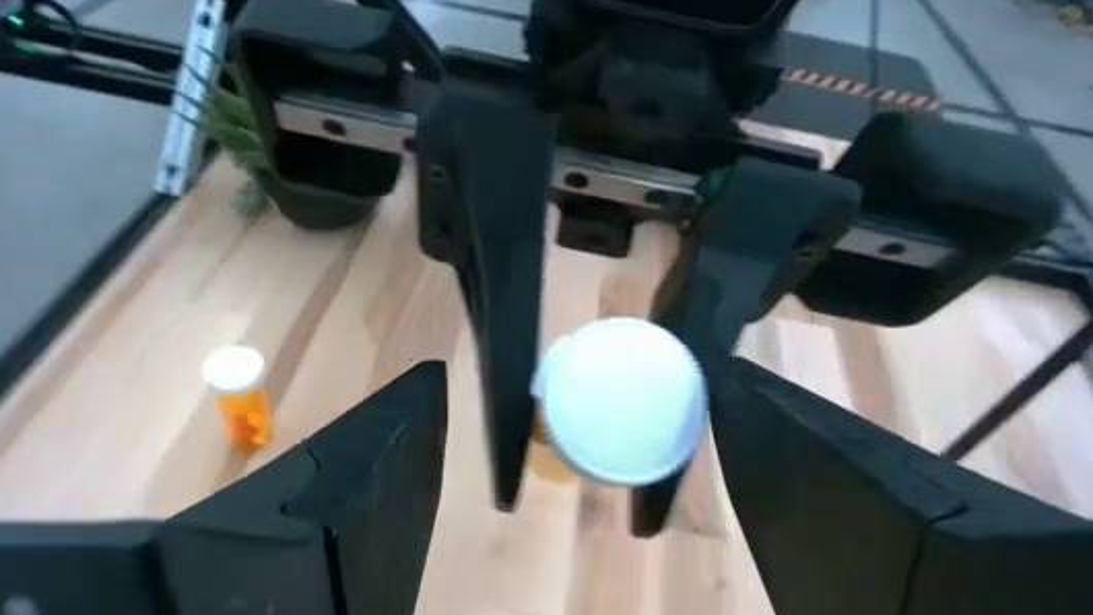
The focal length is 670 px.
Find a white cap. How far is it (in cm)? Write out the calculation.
Pixel: (619, 376)
Edge pixels: (583, 326), (663, 475)
Span in pixels = sqrt((663 - 583)**2 + (475 - 326)**2) = 169 px
Physical span ~ 2.6 cm
Distance = focal length * physical span / span in pixels = 670 * 2.6 / 169 = 10.3 cm
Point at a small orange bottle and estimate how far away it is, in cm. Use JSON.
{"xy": [234, 364], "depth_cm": 32.8}
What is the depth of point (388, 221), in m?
0.511
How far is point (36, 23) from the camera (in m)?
0.591
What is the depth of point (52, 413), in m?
0.360
